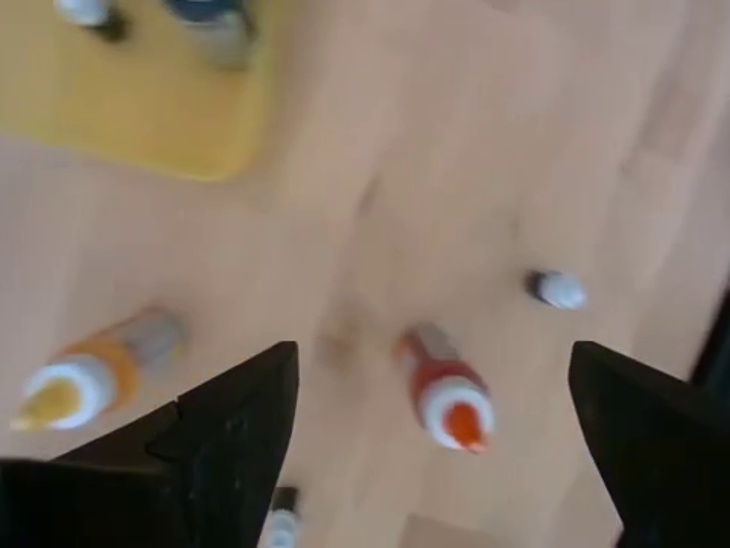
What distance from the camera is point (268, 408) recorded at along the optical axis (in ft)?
0.283

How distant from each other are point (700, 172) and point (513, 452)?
0.686ft

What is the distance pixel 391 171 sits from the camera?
284 mm

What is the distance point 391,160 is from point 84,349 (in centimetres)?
18.1

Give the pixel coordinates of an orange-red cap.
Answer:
[464, 425]

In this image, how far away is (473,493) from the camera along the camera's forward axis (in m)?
0.312

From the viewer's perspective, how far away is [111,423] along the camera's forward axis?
291 mm

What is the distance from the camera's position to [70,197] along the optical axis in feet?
0.896

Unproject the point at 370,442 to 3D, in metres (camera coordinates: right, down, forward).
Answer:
(0.003, 0.104, 0.303)

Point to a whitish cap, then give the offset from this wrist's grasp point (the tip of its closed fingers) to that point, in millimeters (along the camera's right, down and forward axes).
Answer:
[88, 379], offset (-121, 22, 86)

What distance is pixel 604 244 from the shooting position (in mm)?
299

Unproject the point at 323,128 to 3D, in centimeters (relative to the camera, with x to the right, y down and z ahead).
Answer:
(-2.3, -8.2, 27.8)

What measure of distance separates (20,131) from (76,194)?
0.043 m

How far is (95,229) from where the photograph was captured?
276 millimetres

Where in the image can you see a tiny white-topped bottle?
(557, 286)

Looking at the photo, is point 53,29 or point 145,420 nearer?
point 145,420

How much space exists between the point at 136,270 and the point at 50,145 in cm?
8.0

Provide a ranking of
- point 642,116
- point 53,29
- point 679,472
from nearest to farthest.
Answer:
point 679,472
point 53,29
point 642,116

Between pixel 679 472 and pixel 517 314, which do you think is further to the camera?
pixel 517 314

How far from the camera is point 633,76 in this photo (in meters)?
0.287
